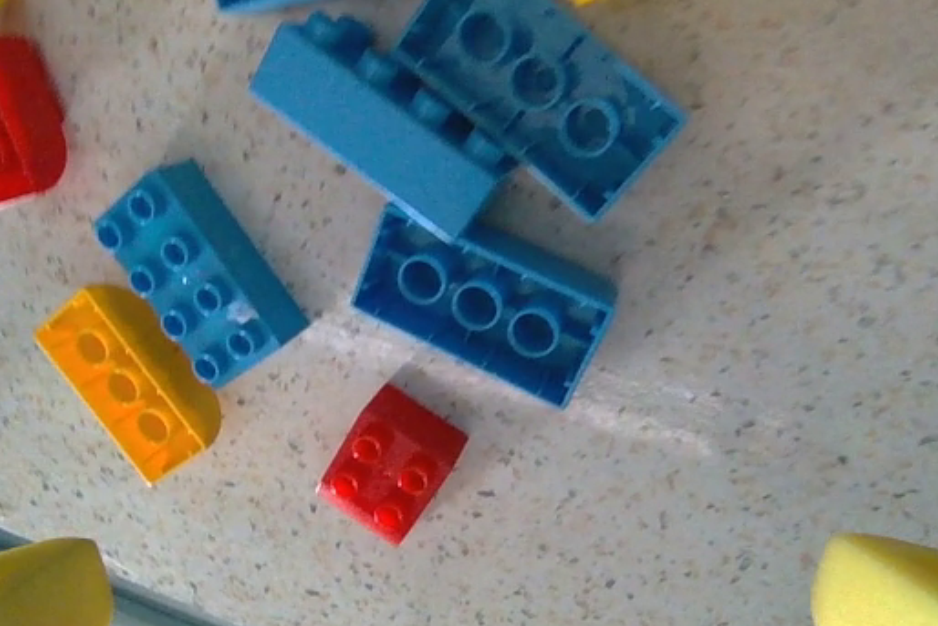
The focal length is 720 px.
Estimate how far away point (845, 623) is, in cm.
8.6
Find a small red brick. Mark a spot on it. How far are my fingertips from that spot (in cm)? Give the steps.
Where the fingertips would meet: at (458, 572), depth ≈ 9.3 cm
Small red brick: at (393, 460), depth ≈ 21.2 cm
Forward = object depth − fingertip depth = 21.2 − 9.3 = 11.9 cm
Right of the fingertips ≈ -1.8 cm
Down from the fingertips ≈ 1.1 cm
Distance = √(forward² + right² + down²) = √(11.9² + (-1.8)² + 1.1²) = 12.1 cm
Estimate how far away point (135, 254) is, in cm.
21.4
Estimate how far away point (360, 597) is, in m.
0.26
